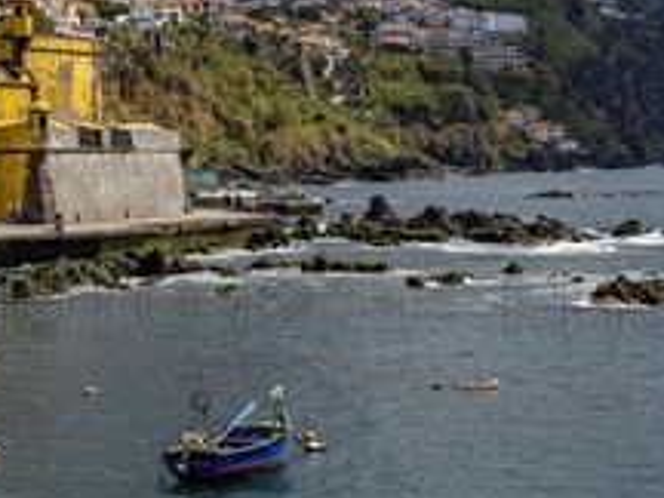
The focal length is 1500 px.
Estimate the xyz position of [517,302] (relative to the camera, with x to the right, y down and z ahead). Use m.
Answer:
(5.53, 1.58, 46.07)

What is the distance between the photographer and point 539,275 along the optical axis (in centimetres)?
5402

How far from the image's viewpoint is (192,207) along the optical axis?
249ft

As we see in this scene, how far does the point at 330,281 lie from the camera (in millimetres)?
51861

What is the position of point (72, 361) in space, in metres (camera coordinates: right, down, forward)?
(-5.96, 2.58, 34.32)

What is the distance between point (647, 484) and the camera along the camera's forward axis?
24963 millimetres

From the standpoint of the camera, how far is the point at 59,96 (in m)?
66.2

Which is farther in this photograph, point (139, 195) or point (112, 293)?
point (139, 195)

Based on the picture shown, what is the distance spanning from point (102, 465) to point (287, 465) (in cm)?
311

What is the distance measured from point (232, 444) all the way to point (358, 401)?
22.2 feet

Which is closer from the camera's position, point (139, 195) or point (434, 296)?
point (434, 296)

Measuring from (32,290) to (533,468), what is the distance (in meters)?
23.7

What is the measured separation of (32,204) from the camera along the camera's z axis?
55.4m

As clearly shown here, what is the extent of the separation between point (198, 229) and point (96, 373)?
28.5 m

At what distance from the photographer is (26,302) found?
44.0m

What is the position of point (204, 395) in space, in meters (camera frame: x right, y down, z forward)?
(-2.26, 2.56, 26.55)

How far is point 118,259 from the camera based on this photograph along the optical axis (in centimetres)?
5156

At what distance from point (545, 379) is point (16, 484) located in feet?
45.3

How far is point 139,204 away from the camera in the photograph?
62.9 meters

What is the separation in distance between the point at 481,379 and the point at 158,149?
34.1 metres
